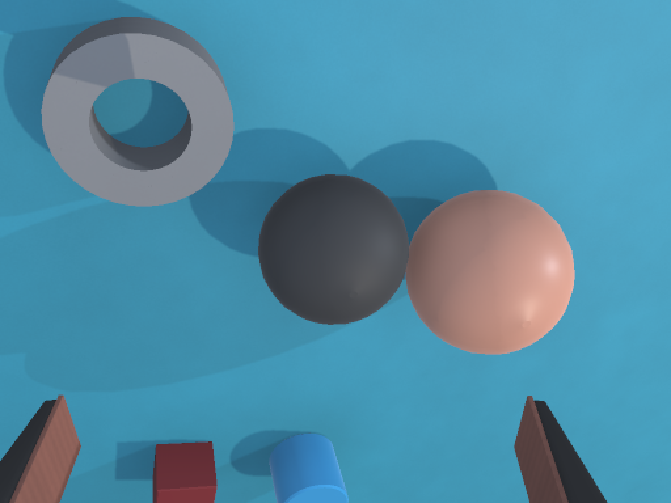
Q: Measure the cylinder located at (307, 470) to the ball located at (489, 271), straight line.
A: 15.3 cm
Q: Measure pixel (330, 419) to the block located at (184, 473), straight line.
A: 7.9 cm
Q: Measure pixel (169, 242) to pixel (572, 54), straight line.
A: 17.7 cm
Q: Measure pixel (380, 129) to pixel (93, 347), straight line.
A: 15.3 cm
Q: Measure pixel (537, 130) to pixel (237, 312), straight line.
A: 15.1 cm
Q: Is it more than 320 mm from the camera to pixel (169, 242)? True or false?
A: False
